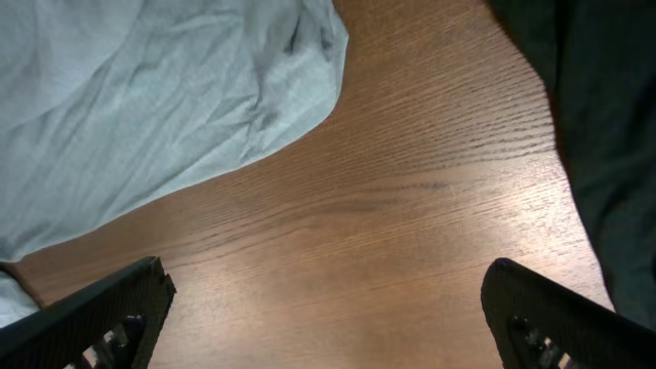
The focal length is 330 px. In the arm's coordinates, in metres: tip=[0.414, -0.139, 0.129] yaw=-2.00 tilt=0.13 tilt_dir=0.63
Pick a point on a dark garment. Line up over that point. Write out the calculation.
Dark garment: pixel (584, 40)
Spot straight below the gripper: (349, 161)
Gap right in the image ≈ 0.120 m
Gap up in the image ≈ 0.075 m
Image right, in the arm's axes = (cos(yaw), sin(yaw)) = (cos(-2.00), sin(-2.00)) = (-0.416, -0.909)
Image up, in the arm's axes = (-sin(yaw), cos(yaw)) = (0.909, -0.416)
Move = gap right × image right + gap up × image up = 0.120 × (-0.416, -0.909) + 0.075 × (0.909, -0.416) = (0.018, -0.140) m
New position = tip + move = (0.414, -0.139) + (0.018, -0.140) = (0.432, -0.279) m
Distance to move = √(0.018² + (-0.140)²) = 0.141 m
Lined up already (within 0.02 m)? 0.141 ≥ 0.02, so no
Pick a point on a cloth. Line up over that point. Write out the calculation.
Cloth: pixel (160, 90)
Spot straight below the gripper: (349, 161)
Gap right in the image ≈ -0.124 m
Gap up in the image ≈ 0.045 m
Image right, in the arm's axes = (cos(yaw), sin(yaw)) = (cos(-2.00), sin(-2.00)) = (-0.416, -0.909)
Image up, in the arm's axes = (-sin(yaw), cos(yaw)) = (0.909, -0.416)
Move = gap right × image right + gap up × image up = -0.124 × (-0.416, -0.909) + 0.045 × (0.909, -0.416) = (0.092, 0.094) m
New position = tip + move = (0.414, -0.139) + (0.092, 0.094) = (0.506, -0.045) m
Distance to move = √(0.092² + 0.094²) = 0.132 m
Lined up already (within 0.02 m)? 0.132 ≥ 0.02, so no
